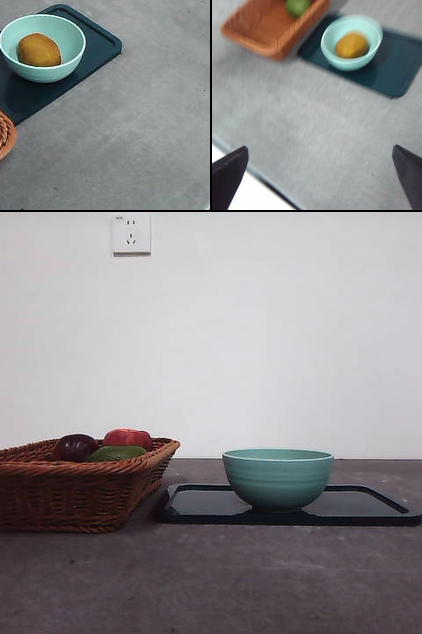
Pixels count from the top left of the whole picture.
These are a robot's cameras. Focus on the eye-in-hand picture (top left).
Query: Tell me the width of the bowl at x=43, y=74 in the real world. Measure in centimeters.
Result: 11.8 cm
Query: Give the depth of the bowl at x=43, y=74 relative to the camera. Measure in centimeters.
Result: 51.9 cm
